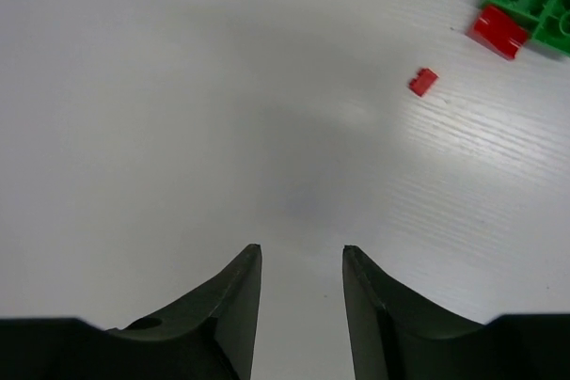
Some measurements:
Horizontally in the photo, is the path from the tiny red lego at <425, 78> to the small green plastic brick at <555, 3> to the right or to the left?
Right.
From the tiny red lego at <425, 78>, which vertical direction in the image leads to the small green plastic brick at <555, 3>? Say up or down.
Up.
